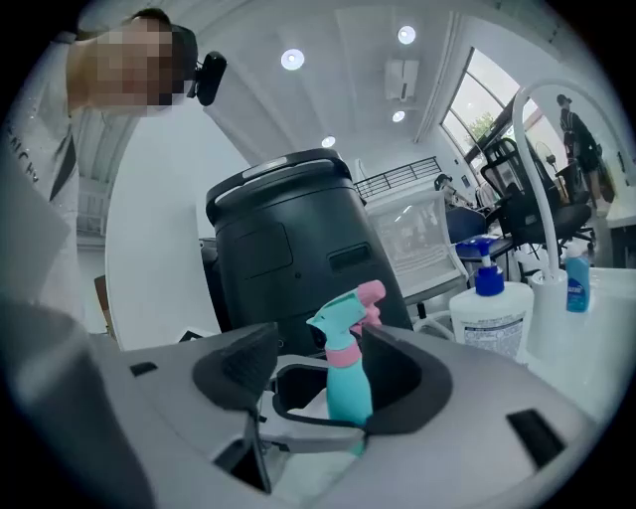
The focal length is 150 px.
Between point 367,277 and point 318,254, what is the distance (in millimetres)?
143

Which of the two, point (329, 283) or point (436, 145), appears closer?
point (329, 283)

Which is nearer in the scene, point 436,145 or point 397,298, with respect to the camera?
point 397,298

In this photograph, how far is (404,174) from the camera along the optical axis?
194.33 inches

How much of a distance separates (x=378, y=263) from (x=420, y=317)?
86.4 centimetres

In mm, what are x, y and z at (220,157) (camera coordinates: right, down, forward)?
(-1558, -1506, 1902)

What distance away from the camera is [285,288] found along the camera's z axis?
376mm

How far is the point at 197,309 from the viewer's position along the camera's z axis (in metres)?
0.30

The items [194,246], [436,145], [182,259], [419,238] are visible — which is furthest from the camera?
[436,145]

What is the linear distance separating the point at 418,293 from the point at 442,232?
1.223ft

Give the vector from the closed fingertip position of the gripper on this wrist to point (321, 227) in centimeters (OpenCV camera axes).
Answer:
(1.6, -12.0, 29.1)

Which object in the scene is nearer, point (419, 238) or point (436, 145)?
point (419, 238)

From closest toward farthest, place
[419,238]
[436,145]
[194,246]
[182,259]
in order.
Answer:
1. [182,259]
2. [194,246]
3. [419,238]
4. [436,145]

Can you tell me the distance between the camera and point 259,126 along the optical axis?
343.3 centimetres

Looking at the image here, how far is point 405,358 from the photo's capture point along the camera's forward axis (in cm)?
5.0

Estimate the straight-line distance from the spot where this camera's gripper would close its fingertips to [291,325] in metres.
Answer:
0.30

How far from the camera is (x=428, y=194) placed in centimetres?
61.9

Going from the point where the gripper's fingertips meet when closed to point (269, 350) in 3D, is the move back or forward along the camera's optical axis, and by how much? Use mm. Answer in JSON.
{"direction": "back", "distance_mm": 30}

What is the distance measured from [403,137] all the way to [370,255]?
681.8cm

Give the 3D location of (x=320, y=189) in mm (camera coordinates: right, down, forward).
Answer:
(7, -183, 417)

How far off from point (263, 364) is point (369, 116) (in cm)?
588.7

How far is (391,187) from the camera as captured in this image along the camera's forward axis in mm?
5208

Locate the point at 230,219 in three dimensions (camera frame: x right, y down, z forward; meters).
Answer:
(-0.271, -0.101, 0.419)

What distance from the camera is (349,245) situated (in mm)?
395

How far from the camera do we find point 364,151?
16.139 feet

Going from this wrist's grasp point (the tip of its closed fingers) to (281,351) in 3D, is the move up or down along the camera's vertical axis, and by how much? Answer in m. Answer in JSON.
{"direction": "down", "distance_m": 0.216}

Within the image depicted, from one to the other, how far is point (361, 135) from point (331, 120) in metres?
1.34
